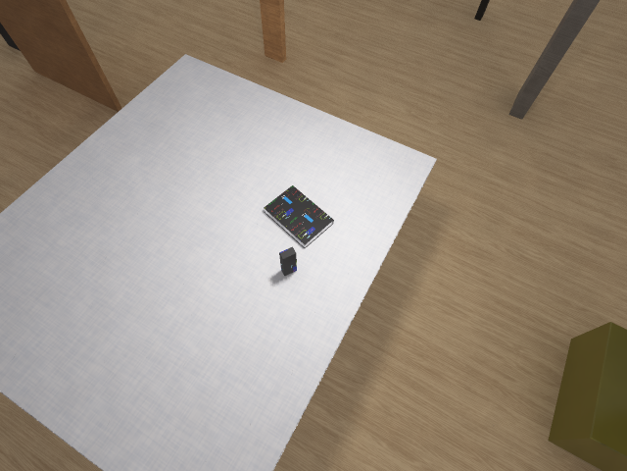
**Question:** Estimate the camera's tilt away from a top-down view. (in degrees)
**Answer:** 30

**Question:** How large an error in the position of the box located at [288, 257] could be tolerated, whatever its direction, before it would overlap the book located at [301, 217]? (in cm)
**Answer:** 5.8

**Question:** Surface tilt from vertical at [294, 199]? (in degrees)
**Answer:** 90

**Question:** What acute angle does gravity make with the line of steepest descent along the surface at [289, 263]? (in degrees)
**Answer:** 0

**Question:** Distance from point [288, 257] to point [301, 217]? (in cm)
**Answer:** 18.8

